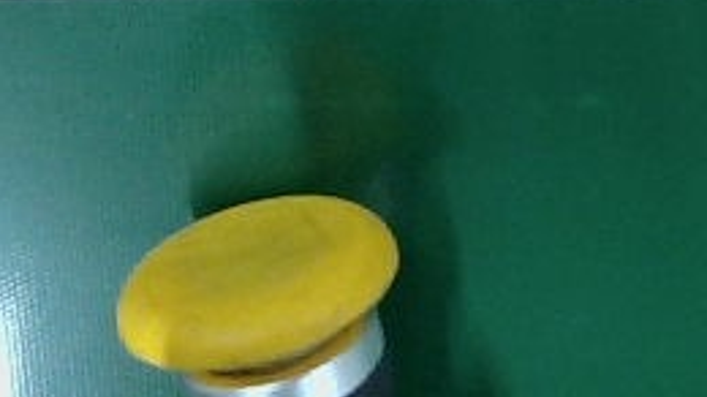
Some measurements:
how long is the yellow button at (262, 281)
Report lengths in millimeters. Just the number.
38
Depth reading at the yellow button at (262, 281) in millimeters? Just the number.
170
